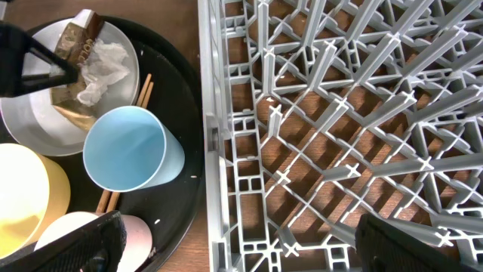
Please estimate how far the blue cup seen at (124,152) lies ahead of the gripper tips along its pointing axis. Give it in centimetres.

16.0 cm

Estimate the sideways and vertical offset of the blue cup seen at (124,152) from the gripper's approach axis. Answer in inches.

left 4.9 in and down 2.2 in

